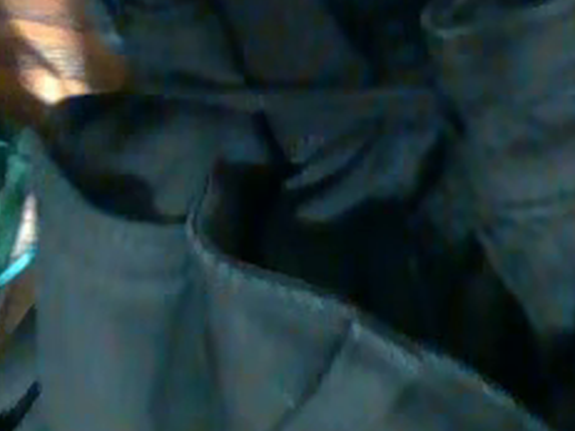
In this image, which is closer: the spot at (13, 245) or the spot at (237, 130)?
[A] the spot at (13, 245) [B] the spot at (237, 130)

[B]

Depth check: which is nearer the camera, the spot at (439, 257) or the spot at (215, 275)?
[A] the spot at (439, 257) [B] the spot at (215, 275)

[B]

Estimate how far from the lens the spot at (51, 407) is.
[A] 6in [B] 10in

[A]

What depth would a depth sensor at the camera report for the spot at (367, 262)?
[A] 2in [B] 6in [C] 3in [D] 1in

[B]

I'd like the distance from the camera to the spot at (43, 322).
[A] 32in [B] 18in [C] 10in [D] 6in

[D]

